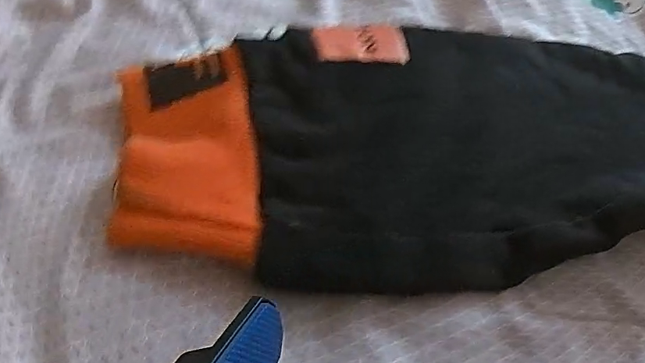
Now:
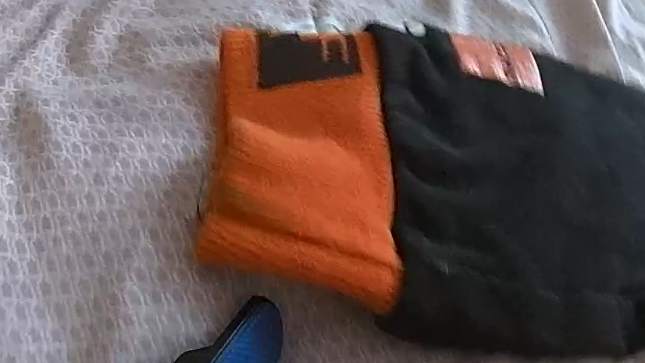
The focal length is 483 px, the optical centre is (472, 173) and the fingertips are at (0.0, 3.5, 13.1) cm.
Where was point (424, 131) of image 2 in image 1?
[285, 117]
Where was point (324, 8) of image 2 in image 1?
[207, 31]
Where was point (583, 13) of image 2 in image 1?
out of view
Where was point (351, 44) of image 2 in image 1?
[220, 59]
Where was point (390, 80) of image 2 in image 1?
[255, 81]
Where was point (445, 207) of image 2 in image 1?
[301, 177]
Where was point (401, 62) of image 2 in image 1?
[263, 64]
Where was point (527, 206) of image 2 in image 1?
[384, 165]
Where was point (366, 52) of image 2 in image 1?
[234, 63]
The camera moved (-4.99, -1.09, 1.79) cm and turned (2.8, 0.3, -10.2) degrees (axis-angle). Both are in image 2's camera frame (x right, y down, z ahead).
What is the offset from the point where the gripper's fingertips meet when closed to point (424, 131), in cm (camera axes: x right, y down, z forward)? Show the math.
Same point in image 1: (285, 117)
Lens distortion: too large to triangulate
Estimated depth ≈ 14.9 cm
Right of the camera = (x − centre x) × depth ÷ focal length = (424 − 472) × 14.9 ÷ 483 = -1.5 cm
Down from the camera = (y − centre y) × depth ÷ focal length = (131 − 173) × 14.9 ÷ 483 = -1.3 cm
Offset = (right, down, depth) − fingertips = (-1.5, -1.3, 14.9) − (0.0, 3.5, 13.1) = (-1.5, -4.8, 1.8) cm
Is that point where the fingertips would close? no
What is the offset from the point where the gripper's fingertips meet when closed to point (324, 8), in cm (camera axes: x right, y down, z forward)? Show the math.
Same point in image 1: (207, 31)
Lens distortion: too large to triangulate
Estimated depth ≈ 16.5 cm
Right of the camera ≈ -5.5 cm
Down from the camera ≈ -6.1 cm
Offset = (right, down, depth) − fingertips = (-5.5, -6.1, 16.5) − (0.0, 3.5, 13.1) = (-5.5, -9.6, 3.4) cm
Is that point where the fingertips would close? no
